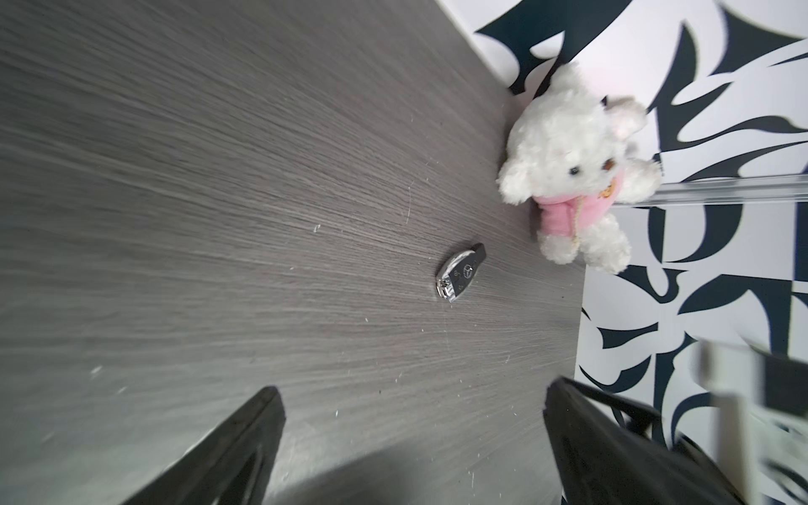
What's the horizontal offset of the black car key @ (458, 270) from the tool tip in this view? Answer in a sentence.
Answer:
Taken left-right from the claw, the black car key @ (458, 270) is located 5.0cm to the right.
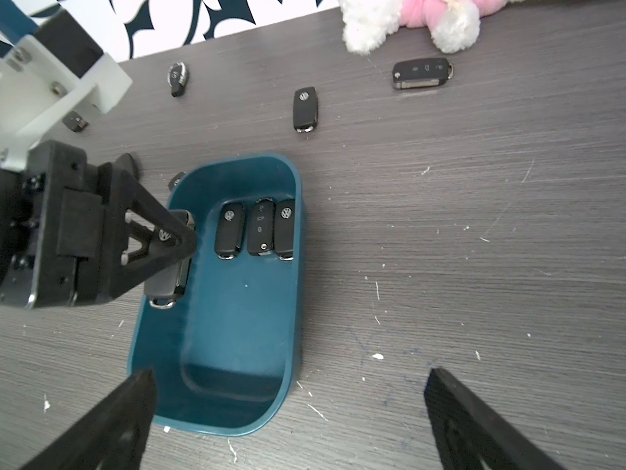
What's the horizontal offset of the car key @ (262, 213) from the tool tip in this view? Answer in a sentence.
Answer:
Taken left-right from the claw, the car key @ (262, 213) is located 4.6cm to the left.
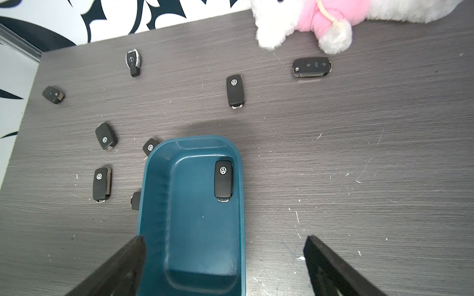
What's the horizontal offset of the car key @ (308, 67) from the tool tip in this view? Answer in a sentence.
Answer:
Taken left-right from the claw, the car key @ (308, 67) is located 14.8cm to the right.
